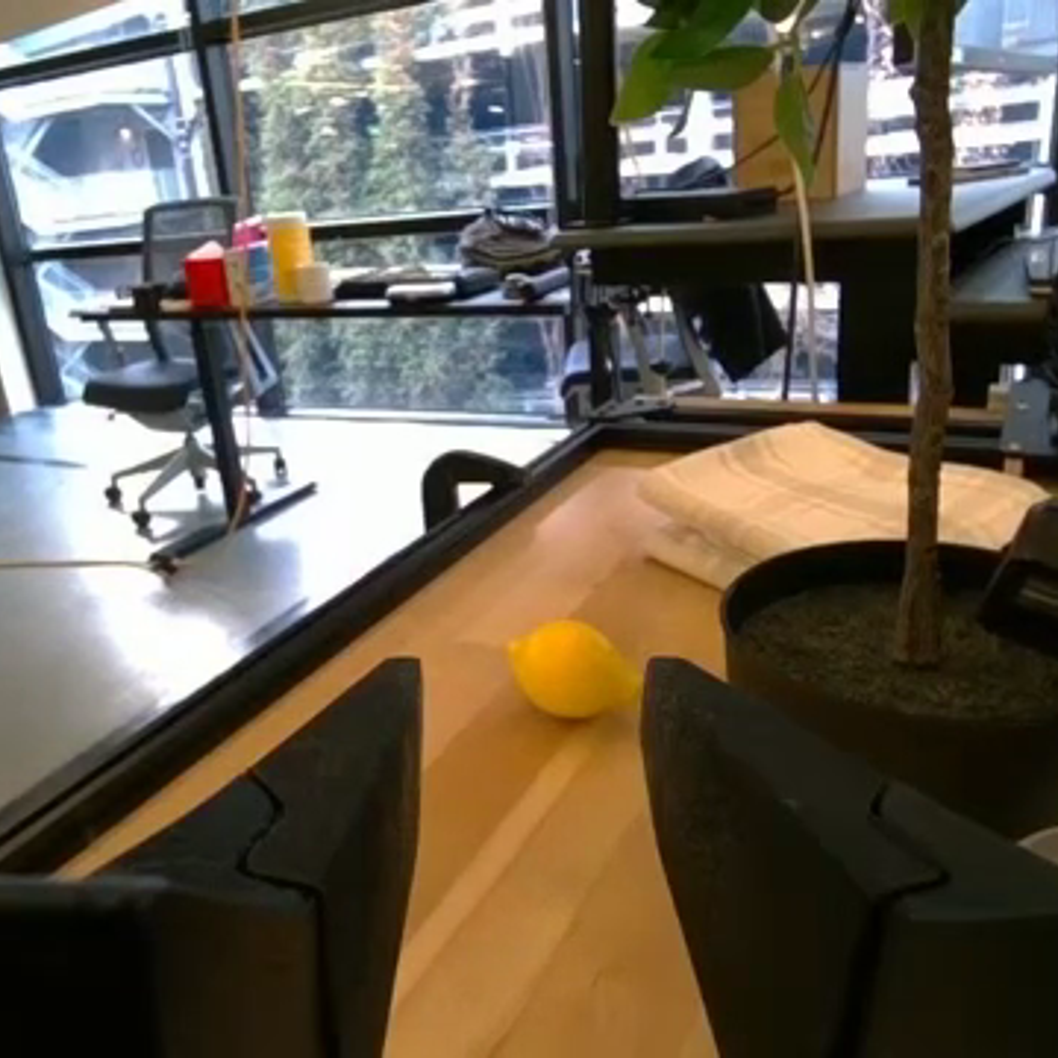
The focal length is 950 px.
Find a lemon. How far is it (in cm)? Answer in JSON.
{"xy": [577, 677], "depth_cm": 41.9}
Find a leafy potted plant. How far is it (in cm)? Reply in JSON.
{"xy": [994, 724], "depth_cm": 24.2}
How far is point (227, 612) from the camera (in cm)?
250.0
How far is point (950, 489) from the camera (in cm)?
53.0
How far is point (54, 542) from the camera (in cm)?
307.0
